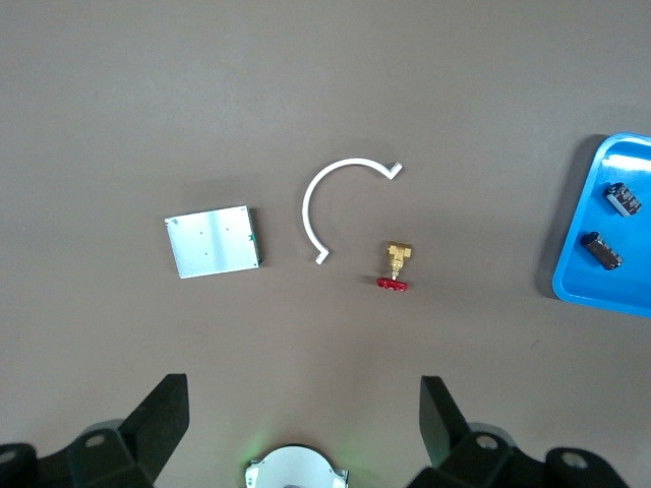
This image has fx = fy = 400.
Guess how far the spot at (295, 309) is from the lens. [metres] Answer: 0.672 metres, roughly.
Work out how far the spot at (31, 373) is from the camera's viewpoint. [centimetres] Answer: The camera is 71.4 centimetres from the spot at (31, 373).
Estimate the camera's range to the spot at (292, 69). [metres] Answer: 0.583 metres, roughly.
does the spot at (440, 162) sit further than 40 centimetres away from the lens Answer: Yes
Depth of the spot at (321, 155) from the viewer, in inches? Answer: The spot at (321, 155) sits about 24.1 inches away.
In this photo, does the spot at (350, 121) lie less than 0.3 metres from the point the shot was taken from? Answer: No
